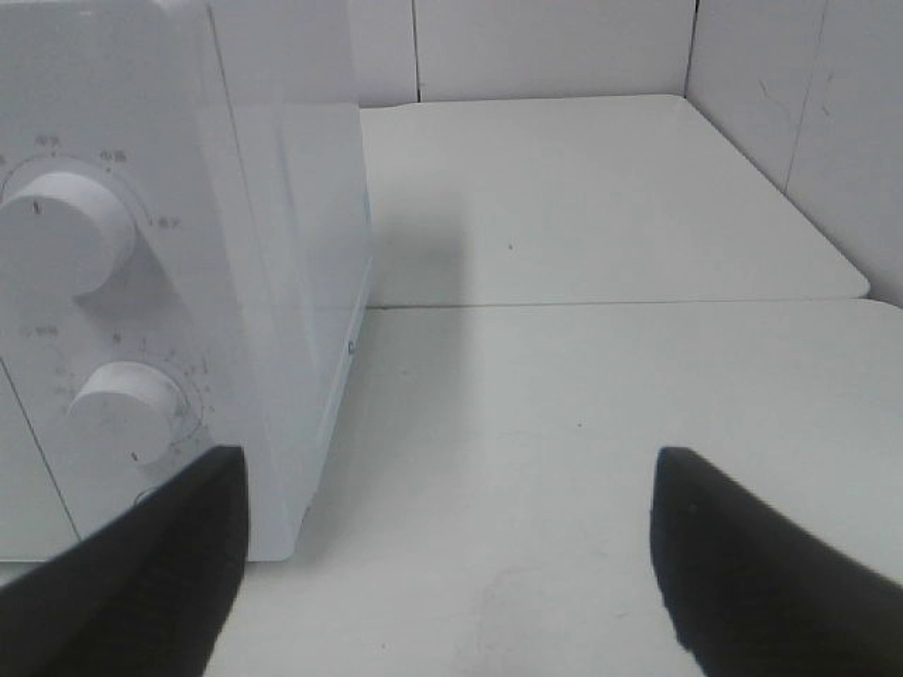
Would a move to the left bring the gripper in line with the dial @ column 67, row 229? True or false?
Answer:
true
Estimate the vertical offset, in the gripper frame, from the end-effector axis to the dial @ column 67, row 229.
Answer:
1.7 centimetres up
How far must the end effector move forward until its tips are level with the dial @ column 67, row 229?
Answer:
around 11.5 centimetres
